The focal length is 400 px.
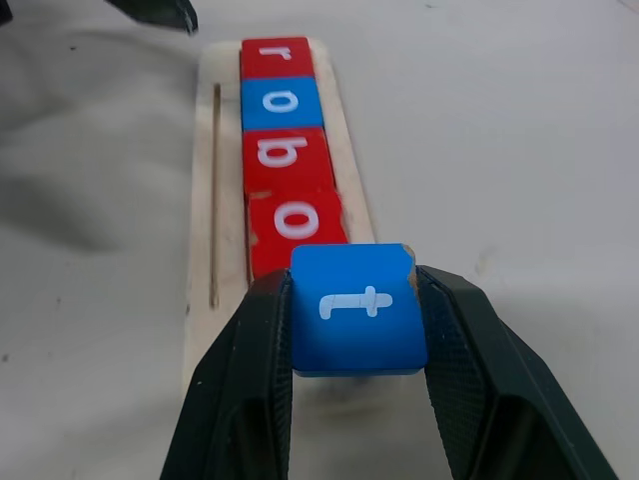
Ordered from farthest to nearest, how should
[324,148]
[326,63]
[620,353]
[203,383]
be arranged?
[326,63] > [324,148] > [620,353] > [203,383]

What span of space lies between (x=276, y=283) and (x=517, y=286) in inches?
3.40

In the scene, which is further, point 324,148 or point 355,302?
point 324,148

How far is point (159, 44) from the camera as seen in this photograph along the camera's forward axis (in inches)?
7.85

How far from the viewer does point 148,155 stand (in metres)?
0.158

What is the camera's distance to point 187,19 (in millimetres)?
117

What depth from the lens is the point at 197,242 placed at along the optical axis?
0.136m

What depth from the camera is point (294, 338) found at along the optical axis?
3.40 inches

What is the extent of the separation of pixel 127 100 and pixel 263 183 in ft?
0.283

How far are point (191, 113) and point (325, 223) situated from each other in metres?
0.086

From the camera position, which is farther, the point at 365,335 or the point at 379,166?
the point at 379,166

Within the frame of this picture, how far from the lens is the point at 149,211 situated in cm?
14.3

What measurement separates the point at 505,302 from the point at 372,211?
0.053m

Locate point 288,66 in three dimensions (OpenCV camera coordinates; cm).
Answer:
(-1.2, -7.6, 17.4)

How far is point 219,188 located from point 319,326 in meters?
0.080

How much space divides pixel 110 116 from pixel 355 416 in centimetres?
15.6

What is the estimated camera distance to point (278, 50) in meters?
0.181

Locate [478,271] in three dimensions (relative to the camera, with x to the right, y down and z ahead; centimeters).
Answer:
(5.5, 1.1, 13.1)

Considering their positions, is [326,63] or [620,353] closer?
[620,353]

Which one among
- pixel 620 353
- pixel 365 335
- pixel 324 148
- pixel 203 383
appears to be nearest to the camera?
pixel 203 383

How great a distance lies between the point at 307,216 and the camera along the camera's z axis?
0.433ft

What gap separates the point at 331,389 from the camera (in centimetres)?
10.8

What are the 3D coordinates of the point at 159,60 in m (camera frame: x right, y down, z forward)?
(-0.076, -0.088, 0.192)
